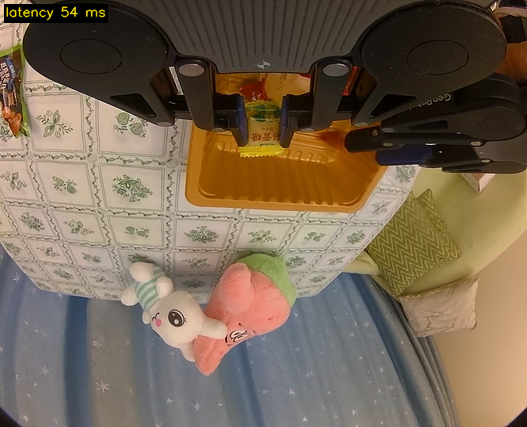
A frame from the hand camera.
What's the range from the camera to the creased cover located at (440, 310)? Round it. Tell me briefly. About 91 cm from the camera.
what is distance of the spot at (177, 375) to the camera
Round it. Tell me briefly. Depth: 51 cm.
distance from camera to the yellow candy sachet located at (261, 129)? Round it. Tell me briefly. Roughly 13 cm from the viewpoint.
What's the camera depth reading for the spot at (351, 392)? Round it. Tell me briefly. Looks like 69 cm.
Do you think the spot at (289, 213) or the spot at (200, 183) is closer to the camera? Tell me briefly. Looks like the spot at (200, 183).
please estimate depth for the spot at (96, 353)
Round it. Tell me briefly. The depth is 38 cm.
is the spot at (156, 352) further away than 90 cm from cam No.
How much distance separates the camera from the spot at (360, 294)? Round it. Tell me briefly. 119 cm, roughly.
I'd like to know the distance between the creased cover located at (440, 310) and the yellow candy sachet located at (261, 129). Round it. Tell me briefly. 132 cm or so.
